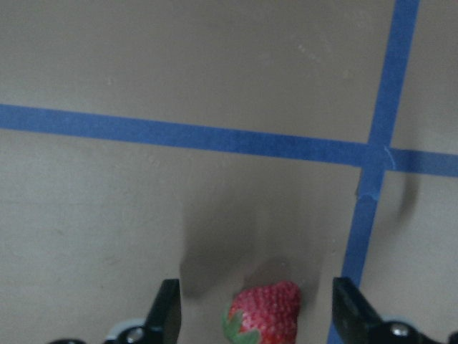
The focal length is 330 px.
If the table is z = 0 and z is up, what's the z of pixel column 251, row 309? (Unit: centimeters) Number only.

2.1

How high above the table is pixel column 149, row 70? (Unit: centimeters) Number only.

0.0

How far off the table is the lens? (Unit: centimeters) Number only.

14.0

